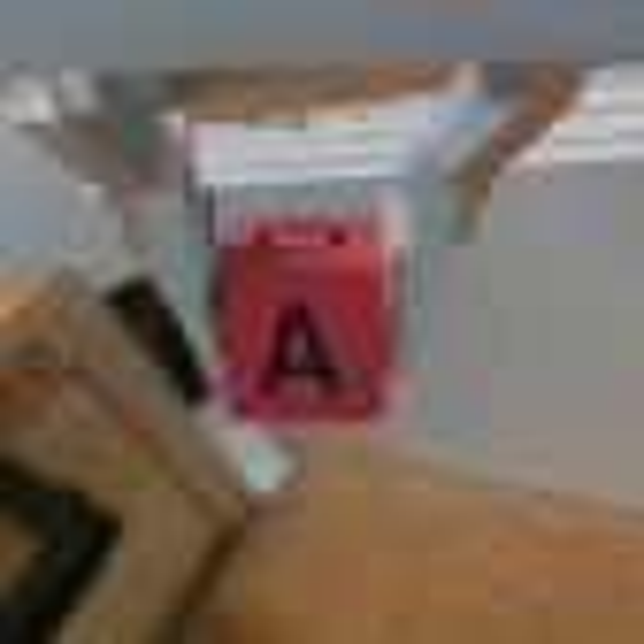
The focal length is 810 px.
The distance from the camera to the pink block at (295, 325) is 18.0 cm.
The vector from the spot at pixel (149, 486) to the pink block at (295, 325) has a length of 32.3 cm.
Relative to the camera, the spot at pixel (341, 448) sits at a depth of 54.9 cm.
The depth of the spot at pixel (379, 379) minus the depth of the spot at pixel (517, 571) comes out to -25.4 cm.
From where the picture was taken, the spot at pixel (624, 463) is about 42.8 cm away.
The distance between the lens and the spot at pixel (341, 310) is 17.9 cm.
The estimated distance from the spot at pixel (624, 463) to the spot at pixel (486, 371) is 8.7 cm.
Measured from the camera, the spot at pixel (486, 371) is 42.5 cm away.
